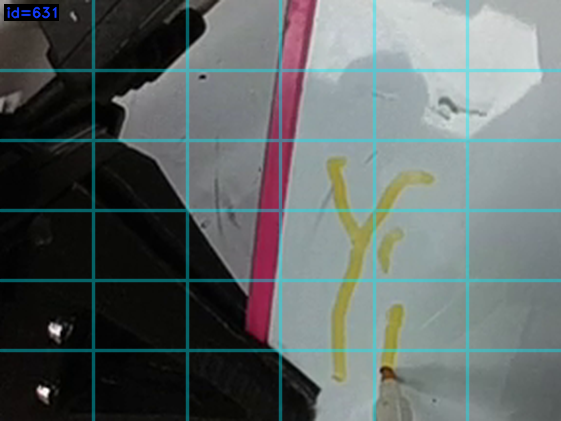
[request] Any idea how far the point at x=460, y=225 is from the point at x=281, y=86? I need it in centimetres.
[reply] 4.9
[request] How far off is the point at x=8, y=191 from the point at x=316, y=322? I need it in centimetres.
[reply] 7.9
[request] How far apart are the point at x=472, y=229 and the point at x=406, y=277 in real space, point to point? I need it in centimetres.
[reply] 1.9
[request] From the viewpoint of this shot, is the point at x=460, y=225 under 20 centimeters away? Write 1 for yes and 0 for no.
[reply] 1
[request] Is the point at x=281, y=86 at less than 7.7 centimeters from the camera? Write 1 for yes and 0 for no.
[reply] 0
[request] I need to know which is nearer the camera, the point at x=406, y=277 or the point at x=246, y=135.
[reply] point at x=406, y=277
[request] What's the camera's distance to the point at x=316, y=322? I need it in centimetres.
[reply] 16.1
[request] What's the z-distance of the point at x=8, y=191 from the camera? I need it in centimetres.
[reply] 14.7
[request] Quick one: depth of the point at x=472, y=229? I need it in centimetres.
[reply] 13.8
